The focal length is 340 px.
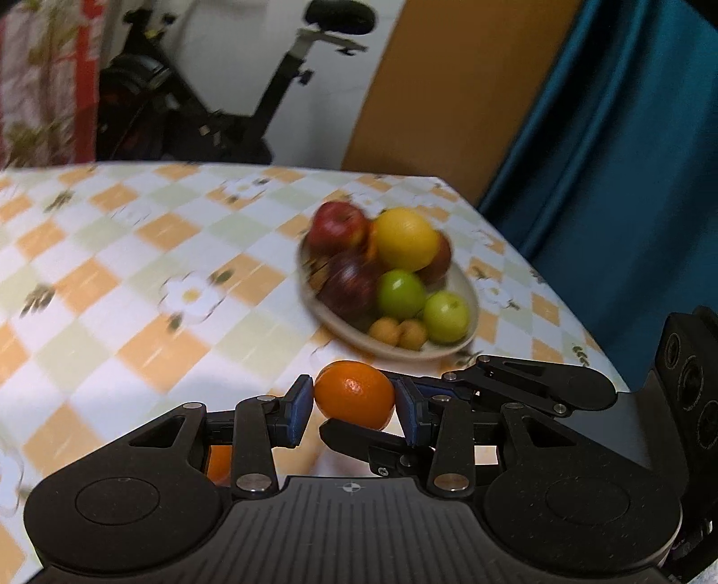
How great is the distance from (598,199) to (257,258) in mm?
554

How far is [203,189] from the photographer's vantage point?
0.377 metres

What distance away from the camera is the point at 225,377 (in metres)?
0.224

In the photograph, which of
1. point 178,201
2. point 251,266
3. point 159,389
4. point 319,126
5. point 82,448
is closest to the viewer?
point 82,448

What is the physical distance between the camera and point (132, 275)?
0.828 ft

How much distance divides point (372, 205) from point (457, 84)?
0.329 m

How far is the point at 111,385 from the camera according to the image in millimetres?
183

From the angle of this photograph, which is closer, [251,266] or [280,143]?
[251,266]

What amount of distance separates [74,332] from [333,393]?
0.216 meters

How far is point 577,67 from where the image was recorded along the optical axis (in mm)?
437

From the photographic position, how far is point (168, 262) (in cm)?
27.8

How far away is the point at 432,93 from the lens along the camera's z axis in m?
0.543

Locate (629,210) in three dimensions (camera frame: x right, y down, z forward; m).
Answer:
(0.453, -0.153, 0.397)

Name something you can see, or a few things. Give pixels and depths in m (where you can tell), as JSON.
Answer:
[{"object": "exercise bike", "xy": [235, 129], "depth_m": 0.925}, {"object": "teal curtain", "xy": [628, 134]}, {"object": "flowered tablecloth", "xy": [133, 270], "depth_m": 0.257}, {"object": "cream fruit bowl", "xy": [462, 279], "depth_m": 0.367}]

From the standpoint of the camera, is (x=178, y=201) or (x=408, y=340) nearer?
(x=408, y=340)

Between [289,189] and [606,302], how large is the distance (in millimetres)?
541

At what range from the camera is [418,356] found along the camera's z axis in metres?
0.268

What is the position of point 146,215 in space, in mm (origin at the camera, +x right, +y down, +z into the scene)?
(-229, -97, 311)
